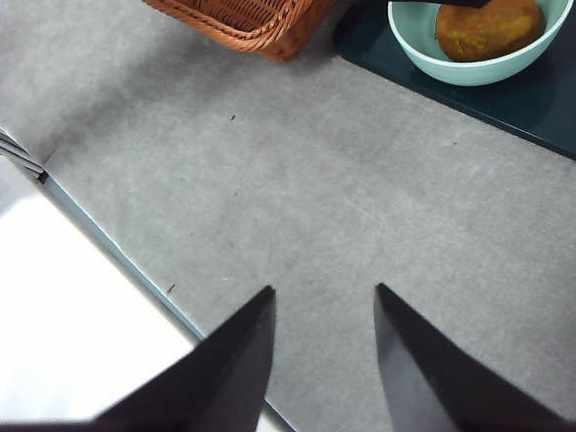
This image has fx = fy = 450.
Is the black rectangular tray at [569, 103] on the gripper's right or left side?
Right!
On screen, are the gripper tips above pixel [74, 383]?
Yes.
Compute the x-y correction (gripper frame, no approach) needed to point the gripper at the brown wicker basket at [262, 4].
Move 5.9 centimetres left and 8.4 centimetres up.
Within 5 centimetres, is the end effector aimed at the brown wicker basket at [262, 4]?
no
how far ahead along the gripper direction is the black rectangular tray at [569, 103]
Approx. 21.0 centimetres.
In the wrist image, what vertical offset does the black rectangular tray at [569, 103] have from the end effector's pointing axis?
Moving 1.6 centimetres up aligns it.
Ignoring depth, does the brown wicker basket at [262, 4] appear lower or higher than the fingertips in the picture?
The brown wicker basket at [262, 4] is higher in the picture.
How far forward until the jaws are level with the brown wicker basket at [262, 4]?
Close to 37.1 centimetres.
